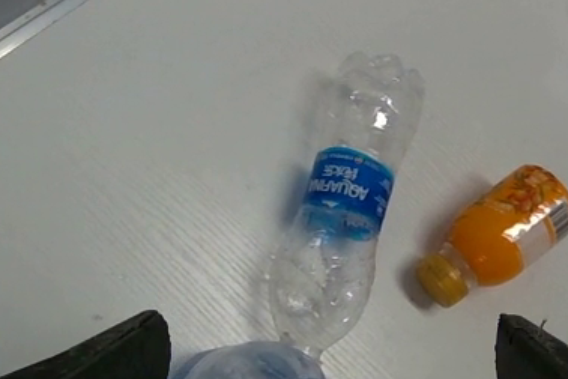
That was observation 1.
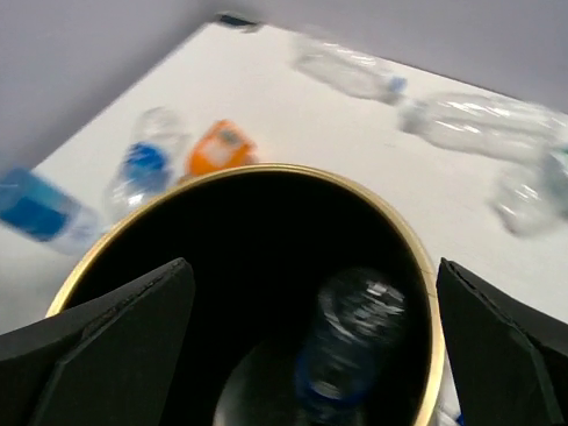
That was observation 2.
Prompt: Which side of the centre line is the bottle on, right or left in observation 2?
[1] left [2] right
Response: [2]

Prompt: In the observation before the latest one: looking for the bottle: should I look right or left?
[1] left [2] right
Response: [2]

